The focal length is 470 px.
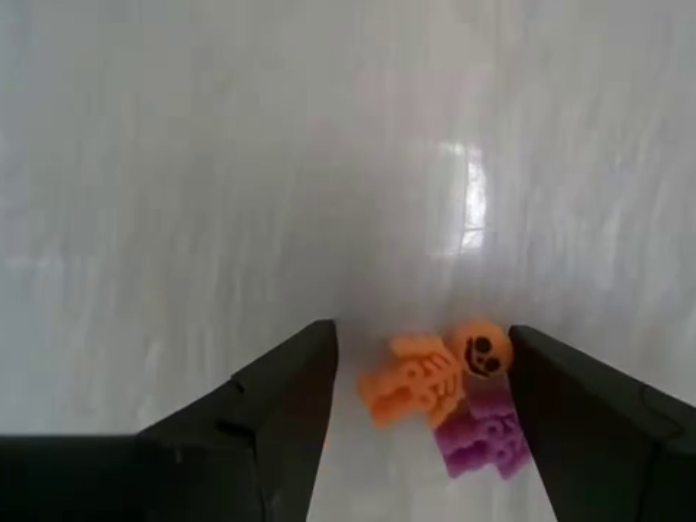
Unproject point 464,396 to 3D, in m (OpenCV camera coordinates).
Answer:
(0.026, 0.030, 0.101)

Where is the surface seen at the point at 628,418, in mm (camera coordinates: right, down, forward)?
(38, 21, 61)

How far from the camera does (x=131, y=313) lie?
0.112 meters

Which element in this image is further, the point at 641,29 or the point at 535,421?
the point at 641,29

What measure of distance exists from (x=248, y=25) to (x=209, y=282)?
2.36 inches

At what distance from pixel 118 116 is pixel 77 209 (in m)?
0.023

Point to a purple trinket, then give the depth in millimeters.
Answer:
(482, 438), 102 millimeters

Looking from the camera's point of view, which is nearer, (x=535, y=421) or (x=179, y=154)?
(x=535, y=421)

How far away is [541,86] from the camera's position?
0.111 meters

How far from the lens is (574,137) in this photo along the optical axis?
0.367 feet

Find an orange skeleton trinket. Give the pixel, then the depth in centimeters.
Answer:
(428, 380), 9.9 centimeters

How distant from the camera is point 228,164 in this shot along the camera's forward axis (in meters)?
0.111

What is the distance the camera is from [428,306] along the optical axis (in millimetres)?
114

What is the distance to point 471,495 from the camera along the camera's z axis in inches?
4.60

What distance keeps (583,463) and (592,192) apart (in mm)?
68

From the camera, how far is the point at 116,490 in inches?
1.44

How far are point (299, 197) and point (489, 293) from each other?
0.170 feet

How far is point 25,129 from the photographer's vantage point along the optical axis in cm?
10.9

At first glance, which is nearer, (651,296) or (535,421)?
(535,421)
